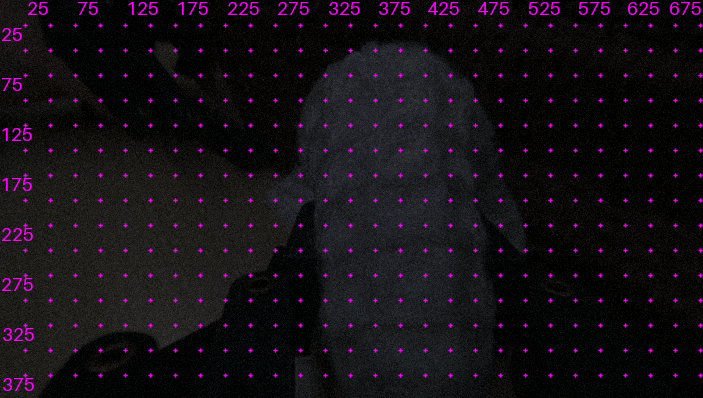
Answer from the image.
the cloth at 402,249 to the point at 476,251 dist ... 15 millimetres
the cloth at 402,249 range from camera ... 62 millimetres
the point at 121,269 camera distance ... 182 millimetres
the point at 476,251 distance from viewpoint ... 67 millimetres
